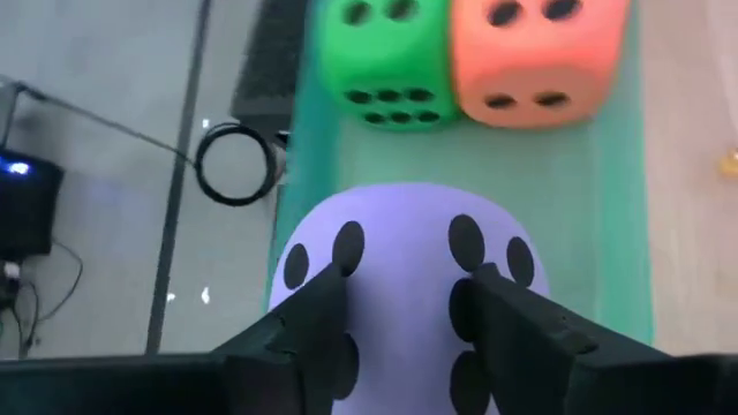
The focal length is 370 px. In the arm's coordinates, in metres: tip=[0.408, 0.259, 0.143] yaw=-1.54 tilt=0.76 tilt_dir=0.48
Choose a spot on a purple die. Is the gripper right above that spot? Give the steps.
Purple die: at (403, 249)
Where the gripper would land: (406, 276)
Gap right in the picture: about 0.003 m
Gap up in the picture: about 0.006 m
Picture right, in the arm's axes = (cos(yaw), sin(yaw)) = (cos(-1.54), sin(-1.54)) = (0.031, -1.000)
Picture up, in the arm's axes = (-sin(yaw), cos(yaw)) = (1.000, 0.031)
Move = gap right * picture right + gap up * picture up = 0.003 * (0.031, -1.000) + 0.006 * (1.000, 0.031) = (0.006, -0.003) m
New position = tip + move = (0.408, 0.259) + (0.006, -0.003) = (0.414, 0.256) m
Distance to move = sqrt(0.006^2 + (-0.003)^2) = 0.007 m
Lined up (within 0.02 m)? 0.007 < 0.02, so yes
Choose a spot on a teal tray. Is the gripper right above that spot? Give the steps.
Teal tray: at (600, 208)
Where the gripper would land: (406, 276)
Gap right in the picture: about 0.076 m
Gap up in the picture: about 0.053 m
Picture right, in the arm's axes = (cos(yaw), sin(yaw)) = (cos(-1.54), sin(-1.54)) = (0.031, -1.000)
Picture up, in the arm's axes = (-sin(yaw), cos(yaw)) = (1.000, 0.031)
Move = gap right * picture right + gap up * picture up = 0.076 * (0.031, -1.000) + 0.053 * (1.000, 0.031) = (0.055, -0.074) m
New position = tip + move = (0.408, 0.259) + (0.055, -0.074) = (0.463, 0.185) m
Distance to move = sqrt(0.055^2 + (-0.074)^2) = 0.092 m
Lined up (within 0.02 m)? 0.092 >= 0.02, so no
